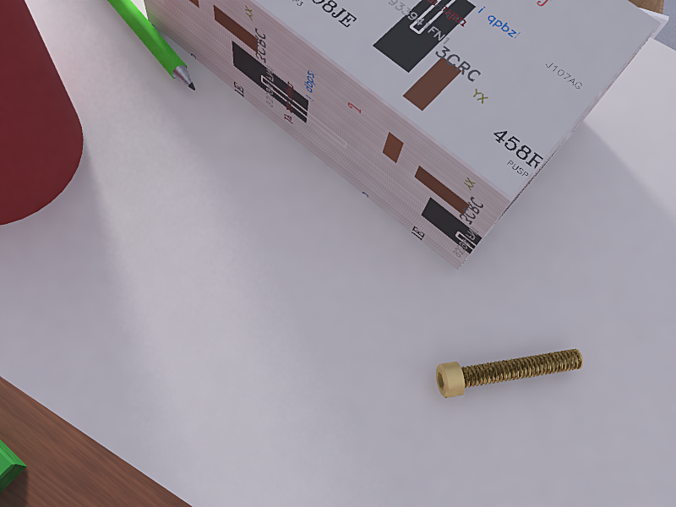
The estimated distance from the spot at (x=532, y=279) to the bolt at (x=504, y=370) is 2 inches.
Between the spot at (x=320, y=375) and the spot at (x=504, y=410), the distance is 3 inches.
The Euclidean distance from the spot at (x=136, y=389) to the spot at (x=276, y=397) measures 2 inches.
